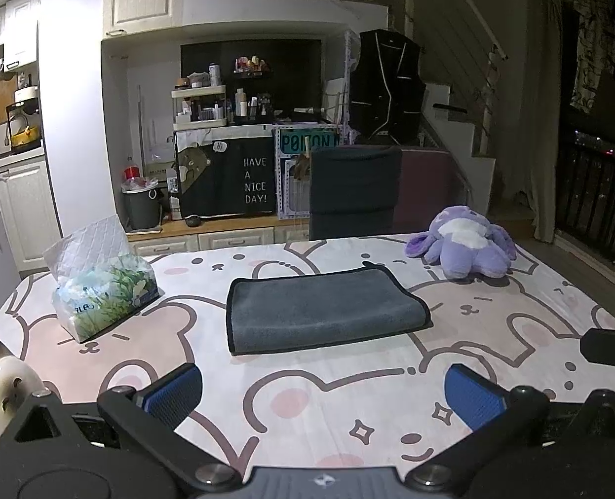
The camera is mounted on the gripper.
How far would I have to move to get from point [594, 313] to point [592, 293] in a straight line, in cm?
199.7
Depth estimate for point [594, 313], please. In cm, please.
55.7
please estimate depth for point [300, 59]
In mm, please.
2340
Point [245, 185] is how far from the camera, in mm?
2313
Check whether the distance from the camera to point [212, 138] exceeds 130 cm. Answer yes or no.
Yes
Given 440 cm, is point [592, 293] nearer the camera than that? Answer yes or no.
Yes
